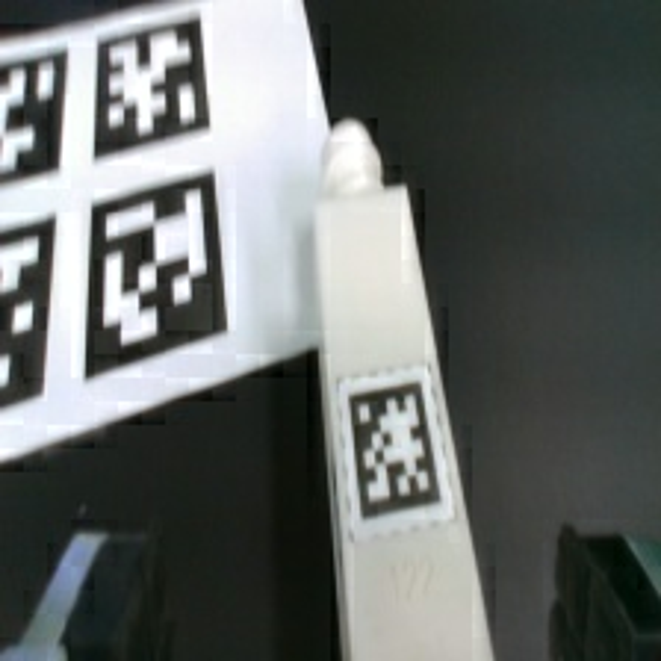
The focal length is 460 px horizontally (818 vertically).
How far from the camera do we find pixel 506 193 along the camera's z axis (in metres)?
0.193

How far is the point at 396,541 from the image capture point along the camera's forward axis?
11.0 centimetres

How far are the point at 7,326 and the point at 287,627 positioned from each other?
0.119m

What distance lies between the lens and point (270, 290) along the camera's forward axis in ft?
0.570

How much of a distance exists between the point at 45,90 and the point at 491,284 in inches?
7.93

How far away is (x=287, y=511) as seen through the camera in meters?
0.143

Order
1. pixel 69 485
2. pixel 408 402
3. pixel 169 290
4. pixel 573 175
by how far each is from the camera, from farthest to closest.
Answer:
pixel 573 175, pixel 169 290, pixel 69 485, pixel 408 402

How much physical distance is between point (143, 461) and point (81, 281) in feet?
0.176

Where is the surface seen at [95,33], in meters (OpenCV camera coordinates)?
(-0.117, -0.080, 0.229)

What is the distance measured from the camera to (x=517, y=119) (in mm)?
210

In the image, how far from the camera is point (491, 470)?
14.9 centimetres

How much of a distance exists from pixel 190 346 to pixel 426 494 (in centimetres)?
9.1

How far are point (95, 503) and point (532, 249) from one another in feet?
0.533

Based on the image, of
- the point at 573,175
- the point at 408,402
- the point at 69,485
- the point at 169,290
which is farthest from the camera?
the point at 573,175

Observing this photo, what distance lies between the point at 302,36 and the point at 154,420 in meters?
0.131

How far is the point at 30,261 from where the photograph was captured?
6.98 inches

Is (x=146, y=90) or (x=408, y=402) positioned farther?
(x=146, y=90)

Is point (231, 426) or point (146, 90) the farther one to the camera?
point (146, 90)

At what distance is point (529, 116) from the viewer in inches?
8.30

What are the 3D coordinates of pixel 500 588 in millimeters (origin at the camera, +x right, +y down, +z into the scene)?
(48, 43, 136)

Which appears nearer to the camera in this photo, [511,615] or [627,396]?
[511,615]

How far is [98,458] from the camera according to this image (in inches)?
5.86

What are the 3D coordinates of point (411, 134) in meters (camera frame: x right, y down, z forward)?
(0.034, -0.047, 0.206)
